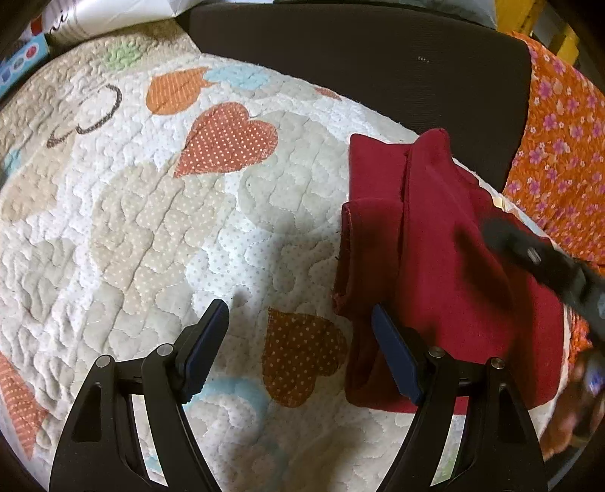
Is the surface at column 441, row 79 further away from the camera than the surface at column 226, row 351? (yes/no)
Yes.

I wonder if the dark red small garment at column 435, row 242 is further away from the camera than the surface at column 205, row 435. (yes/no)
Yes.

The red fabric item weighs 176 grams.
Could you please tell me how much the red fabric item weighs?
The red fabric item weighs 176 grams.

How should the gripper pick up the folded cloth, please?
Gently pinch a raised fold.

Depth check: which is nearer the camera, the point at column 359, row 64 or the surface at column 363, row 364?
Going with the surface at column 363, row 364.

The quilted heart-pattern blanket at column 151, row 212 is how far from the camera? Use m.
Estimated at 0.144 m.

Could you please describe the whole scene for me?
A dark red piece of fabric lies loosely folded on a pale quilted cover decorated with hearts and other shapes. Black gripper fingers reach in from the bottom edge, and another dark, blurry device appears at the right near what looks like a hand. An orange floral cloth and a dark brown or black surface are visible behind.

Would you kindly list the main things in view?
Quilted cover, red fabric, floral cloth, black gripper fingers.

